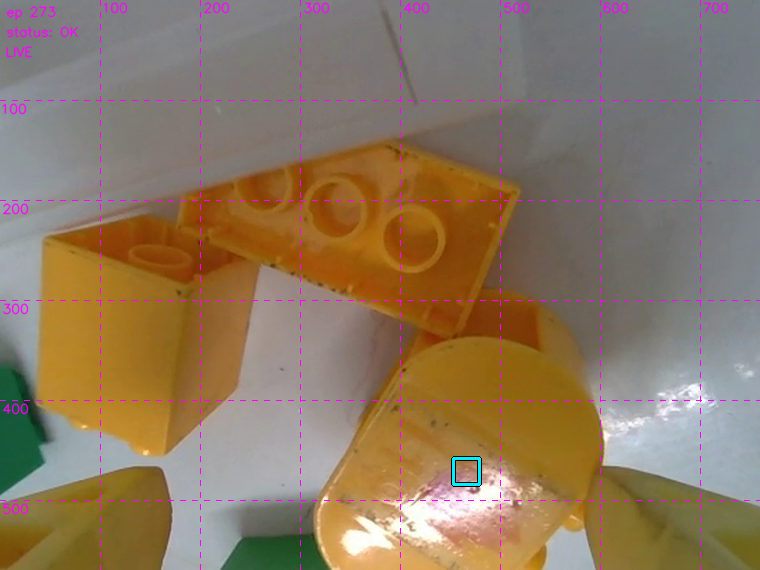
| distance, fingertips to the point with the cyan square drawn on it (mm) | 15 |
